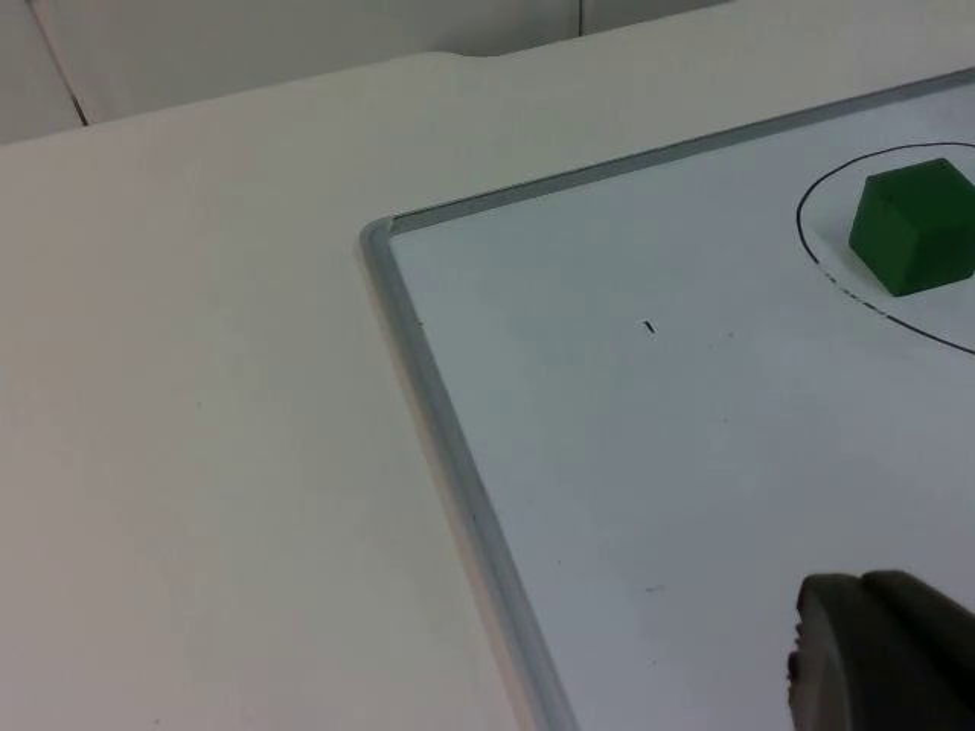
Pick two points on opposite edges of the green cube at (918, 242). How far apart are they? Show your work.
Physical size ≈ 6.7 cm
Endpoints: (901, 170), (930, 288)
Size in the image = √((930 − 901)² + (288 − 170)²) = 122 px
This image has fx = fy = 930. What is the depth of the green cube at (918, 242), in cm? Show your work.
Distance from the camera = focal length × physical size / size in the image = 930 × 6.7 / 122 = 51.1 cm
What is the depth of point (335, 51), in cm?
72.4
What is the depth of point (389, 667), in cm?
40.0
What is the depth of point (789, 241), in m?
0.562
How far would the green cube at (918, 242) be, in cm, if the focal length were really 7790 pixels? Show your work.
Distance from the camera = focal length × physical size / size in the image = 7790 × 6.7 / 122 = 427.8 cm
